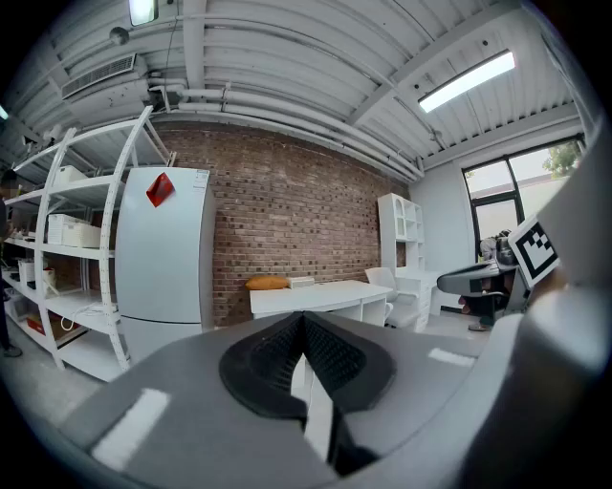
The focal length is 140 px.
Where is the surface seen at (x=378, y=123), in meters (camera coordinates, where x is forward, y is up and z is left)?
(1.717, 1.845, -1.146)

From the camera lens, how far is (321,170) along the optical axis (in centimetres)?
177.9

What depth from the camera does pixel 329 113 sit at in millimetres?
1613

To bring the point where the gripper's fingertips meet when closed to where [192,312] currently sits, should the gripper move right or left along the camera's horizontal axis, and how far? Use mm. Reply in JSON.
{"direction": "left", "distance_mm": 586}

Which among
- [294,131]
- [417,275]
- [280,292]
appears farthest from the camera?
[417,275]

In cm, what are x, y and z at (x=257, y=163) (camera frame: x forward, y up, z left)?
(142.5, 86.1, 50.5)

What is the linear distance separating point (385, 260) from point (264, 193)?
185.3cm

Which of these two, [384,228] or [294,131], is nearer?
[294,131]

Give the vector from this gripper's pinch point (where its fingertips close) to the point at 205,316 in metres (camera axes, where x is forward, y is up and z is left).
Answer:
(0.630, -0.410, 0.624)

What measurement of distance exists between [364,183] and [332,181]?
0.68 meters

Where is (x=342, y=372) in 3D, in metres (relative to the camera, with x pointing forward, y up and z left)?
(0.063, -0.072, -0.021)

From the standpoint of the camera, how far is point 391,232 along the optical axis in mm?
1878

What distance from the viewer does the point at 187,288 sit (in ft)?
1.98

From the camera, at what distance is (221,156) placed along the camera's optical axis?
4.140 ft

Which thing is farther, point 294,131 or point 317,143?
point 317,143

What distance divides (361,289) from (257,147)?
1.88m

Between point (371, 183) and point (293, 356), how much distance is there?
2631mm

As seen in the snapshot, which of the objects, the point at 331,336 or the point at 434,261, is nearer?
the point at 331,336

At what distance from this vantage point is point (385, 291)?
1208 millimetres

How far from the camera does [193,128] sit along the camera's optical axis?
1.13 metres

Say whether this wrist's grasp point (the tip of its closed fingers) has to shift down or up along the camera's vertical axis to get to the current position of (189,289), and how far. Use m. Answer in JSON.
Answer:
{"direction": "down", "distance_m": 0.189}

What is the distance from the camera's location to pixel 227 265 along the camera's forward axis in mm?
1229

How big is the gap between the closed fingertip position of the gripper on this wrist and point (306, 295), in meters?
1.06

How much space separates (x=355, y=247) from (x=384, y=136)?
6.612ft

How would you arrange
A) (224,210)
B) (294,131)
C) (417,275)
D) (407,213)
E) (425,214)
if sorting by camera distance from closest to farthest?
(224,210), (294,131), (417,275), (407,213), (425,214)

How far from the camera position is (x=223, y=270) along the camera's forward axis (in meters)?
1.21

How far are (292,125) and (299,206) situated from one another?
1016 millimetres
